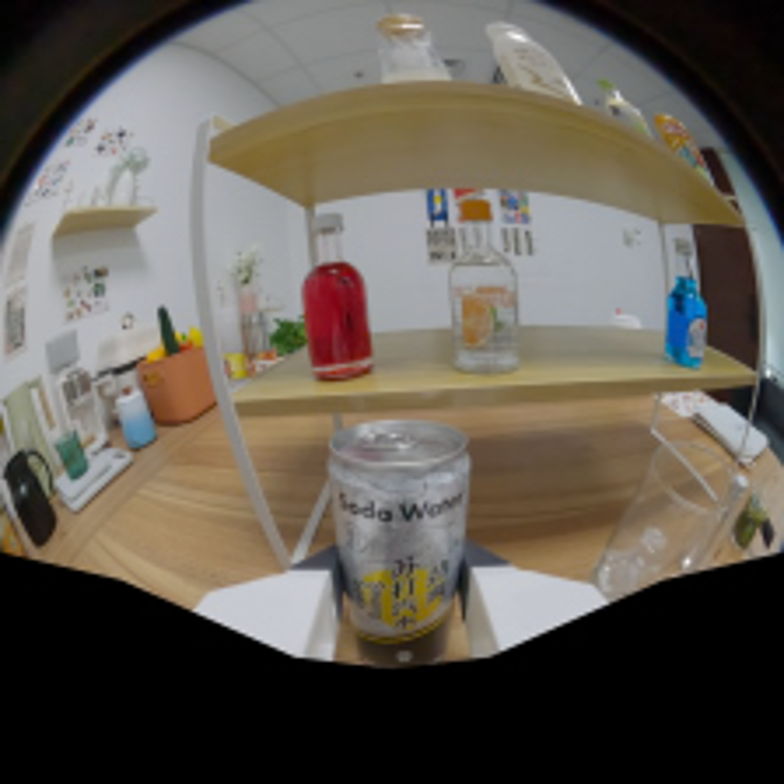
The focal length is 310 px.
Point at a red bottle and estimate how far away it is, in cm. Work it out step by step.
Location: (337, 320)
Edge pixels: (302, 300), (365, 293)
Size in the image = sqrt((365 - 302)**2 + (300 - 293)**2) = 63 px
Physical size ~ 3.6 cm
Depth = focal length * physical size / size in the image = 310 * 3.6 / 63 = 17.7 cm
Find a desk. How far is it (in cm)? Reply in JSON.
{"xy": [176, 509], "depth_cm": 28.9}
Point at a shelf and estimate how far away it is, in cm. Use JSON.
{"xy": [526, 365], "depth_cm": 17.1}
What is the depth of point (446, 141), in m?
0.155
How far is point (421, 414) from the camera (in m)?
0.505
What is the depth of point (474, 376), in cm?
16.1
